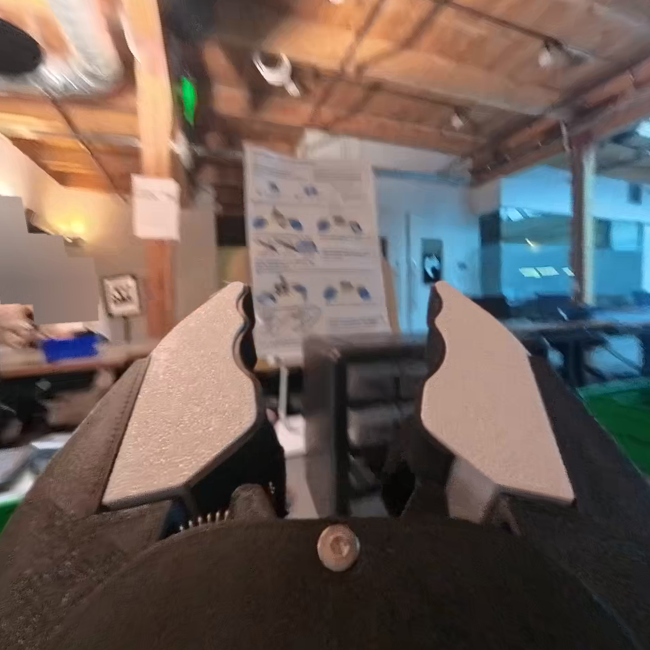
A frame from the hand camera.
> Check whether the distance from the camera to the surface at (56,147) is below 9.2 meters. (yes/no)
Yes.
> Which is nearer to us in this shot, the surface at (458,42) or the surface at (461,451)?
The surface at (461,451).
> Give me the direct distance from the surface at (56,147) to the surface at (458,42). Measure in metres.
Approximately 5.42 meters.
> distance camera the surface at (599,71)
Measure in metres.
Approximately 3.52 meters.
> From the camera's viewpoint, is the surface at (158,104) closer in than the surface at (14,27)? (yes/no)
No.
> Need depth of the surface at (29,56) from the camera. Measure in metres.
Approximately 1.26 meters.
